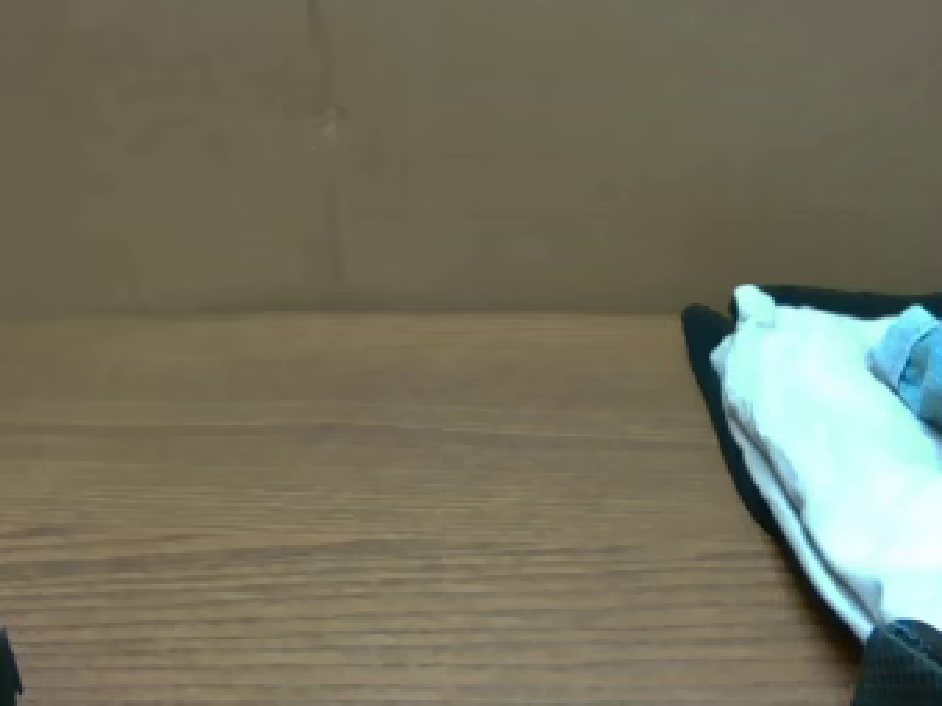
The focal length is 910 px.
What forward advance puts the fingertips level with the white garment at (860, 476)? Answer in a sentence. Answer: For the fingertips to be even with the white garment at (860, 476), the arm must advance 0.239m.
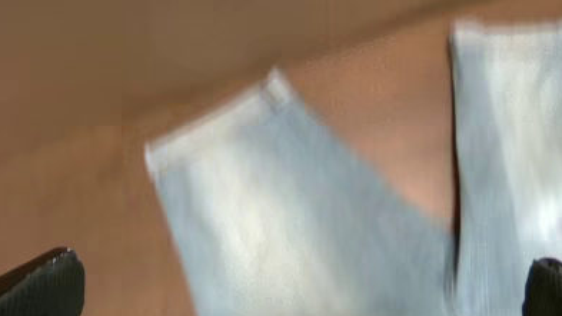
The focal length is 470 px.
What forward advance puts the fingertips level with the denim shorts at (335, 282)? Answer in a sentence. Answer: For the fingertips to be even with the denim shorts at (335, 282), the arm must advance 0.278m.
